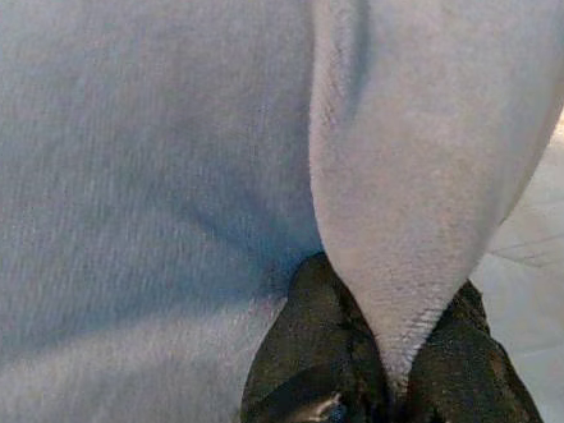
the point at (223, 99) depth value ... 82 mm
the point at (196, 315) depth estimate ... 89 mm
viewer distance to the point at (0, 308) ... 85 mm
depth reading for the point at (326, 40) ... 74 mm
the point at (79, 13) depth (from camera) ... 85 mm
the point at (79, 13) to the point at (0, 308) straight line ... 48 mm
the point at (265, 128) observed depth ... 81 mm
